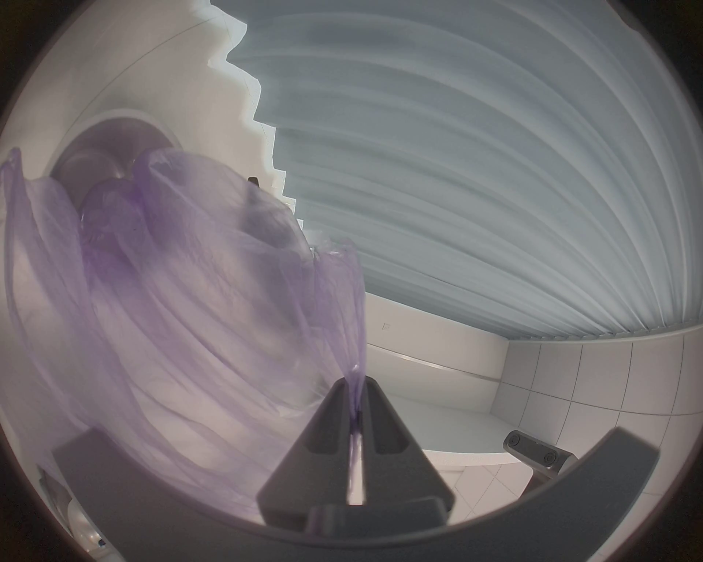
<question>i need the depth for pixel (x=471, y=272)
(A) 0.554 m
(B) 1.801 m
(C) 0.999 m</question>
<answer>C</answer>
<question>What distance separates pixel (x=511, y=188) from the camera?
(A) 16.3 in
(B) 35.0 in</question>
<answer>A</answer>
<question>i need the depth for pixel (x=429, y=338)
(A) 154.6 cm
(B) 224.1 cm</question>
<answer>B</answer>
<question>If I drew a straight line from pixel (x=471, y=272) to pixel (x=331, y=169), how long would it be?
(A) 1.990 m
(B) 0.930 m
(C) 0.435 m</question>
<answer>B</answer>
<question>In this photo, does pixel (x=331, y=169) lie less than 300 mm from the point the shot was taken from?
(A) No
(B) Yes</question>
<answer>A</answer>
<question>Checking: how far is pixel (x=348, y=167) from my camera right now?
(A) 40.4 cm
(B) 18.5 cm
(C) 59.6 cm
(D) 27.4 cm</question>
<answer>C</answer>
